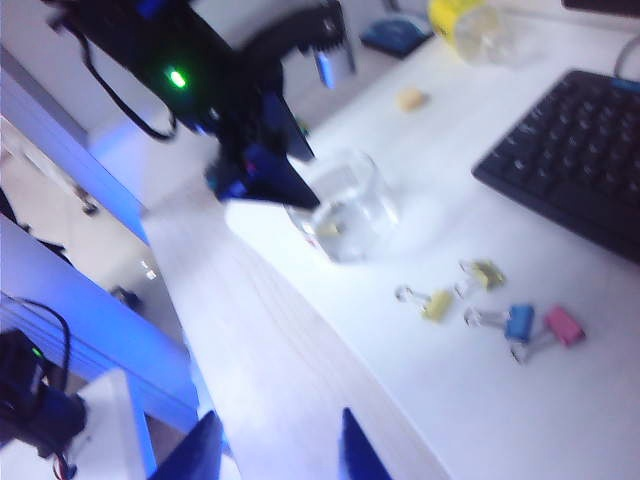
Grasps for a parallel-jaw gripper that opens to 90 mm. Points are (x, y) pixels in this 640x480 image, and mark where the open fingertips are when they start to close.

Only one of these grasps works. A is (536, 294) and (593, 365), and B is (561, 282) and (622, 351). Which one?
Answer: A

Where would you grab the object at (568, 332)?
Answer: [[551, 300], [578, 357]]

